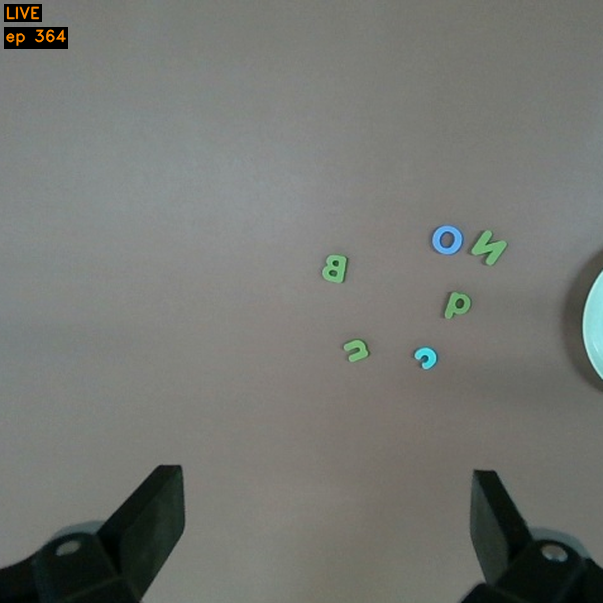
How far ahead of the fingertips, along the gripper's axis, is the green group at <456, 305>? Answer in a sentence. Depth-wise, along the approach, the green group at <456, 305> lies in front of the fingers by 413 mm.
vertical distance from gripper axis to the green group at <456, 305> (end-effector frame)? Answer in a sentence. Seen from the wrist camera, the green group at <456, 305> sits off the gripper axis vertically, at 30 mm up.
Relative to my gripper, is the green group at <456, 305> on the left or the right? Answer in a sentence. Relative to my fingers, the green group at <456, 305> is on my right.
